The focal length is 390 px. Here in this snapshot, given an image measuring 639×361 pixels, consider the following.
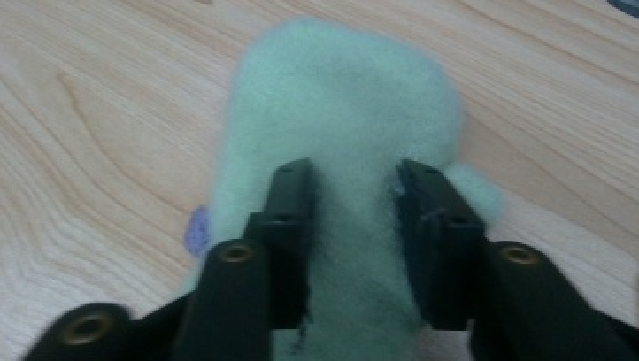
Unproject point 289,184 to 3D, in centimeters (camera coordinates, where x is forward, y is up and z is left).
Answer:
(7.6, -0.1, 0.6)

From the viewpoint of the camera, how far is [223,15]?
0.488 ft

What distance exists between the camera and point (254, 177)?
8.9 cm

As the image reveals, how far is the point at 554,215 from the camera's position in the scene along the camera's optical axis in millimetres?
116

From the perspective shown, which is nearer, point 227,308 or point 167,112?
point 227,308

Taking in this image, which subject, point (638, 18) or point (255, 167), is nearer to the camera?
point (255, 167)

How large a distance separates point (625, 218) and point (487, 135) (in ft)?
0.151

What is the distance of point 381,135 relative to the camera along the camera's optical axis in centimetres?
8.8

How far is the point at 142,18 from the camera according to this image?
0.149m

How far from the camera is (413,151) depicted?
9.0cm

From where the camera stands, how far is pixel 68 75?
0.140 metres

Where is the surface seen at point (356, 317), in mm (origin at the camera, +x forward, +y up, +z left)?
(77, -27, -7)

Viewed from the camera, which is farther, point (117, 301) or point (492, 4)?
point (492, 4)

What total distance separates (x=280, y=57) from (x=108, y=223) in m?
0.074

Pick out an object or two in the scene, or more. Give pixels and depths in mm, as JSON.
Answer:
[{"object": "fluffy pale green sock", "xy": [344, 89], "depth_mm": 91}]

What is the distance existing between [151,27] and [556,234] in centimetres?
15.8

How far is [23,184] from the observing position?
123 millimetres

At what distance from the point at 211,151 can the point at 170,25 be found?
5.9 centimetres
